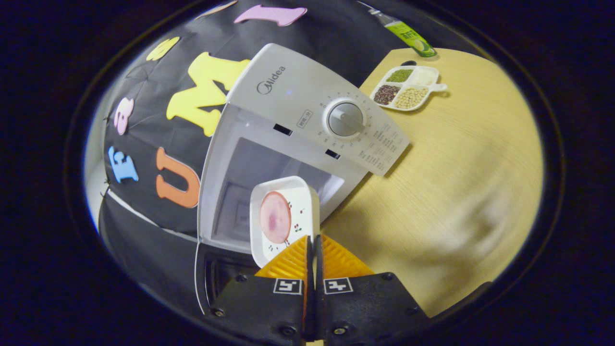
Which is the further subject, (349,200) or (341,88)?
(349,200)

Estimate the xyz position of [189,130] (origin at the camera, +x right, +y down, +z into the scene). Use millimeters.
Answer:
(-491, -212, 452)

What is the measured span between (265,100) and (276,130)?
0.182 feet

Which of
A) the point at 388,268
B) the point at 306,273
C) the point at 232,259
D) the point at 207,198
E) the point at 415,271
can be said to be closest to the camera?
the point at 306,273

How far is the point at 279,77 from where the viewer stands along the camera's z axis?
0.108m

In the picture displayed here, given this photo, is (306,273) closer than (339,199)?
Yes

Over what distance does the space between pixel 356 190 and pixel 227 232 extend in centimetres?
31.0

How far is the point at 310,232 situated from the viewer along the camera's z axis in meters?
0.137

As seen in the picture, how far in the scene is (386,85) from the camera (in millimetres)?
264

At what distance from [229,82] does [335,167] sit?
52.4 cm

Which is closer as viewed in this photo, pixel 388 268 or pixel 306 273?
pixel 306 273

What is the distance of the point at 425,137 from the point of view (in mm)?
178

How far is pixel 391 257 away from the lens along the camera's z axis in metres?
0.165

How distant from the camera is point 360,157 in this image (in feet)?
0.606

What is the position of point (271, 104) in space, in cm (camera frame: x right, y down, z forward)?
(-3.5, -7.5, 12.4)

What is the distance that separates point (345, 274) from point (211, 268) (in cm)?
29.7

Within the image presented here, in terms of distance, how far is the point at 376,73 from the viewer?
0.328m

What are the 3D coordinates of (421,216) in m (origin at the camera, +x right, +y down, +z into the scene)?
(0.145, 0.059, 0.155)

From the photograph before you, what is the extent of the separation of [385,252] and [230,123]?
0.280 meters

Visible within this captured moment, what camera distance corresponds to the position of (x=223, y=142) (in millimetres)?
162

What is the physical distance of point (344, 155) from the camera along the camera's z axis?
17.9 centimetres

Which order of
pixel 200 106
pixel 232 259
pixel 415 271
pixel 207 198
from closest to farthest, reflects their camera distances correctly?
1. pixel 415 271
2. pixel 207 198
3. pixel 232 259
4. pixel 200 106

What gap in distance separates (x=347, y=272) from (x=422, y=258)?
13.3 centimetres
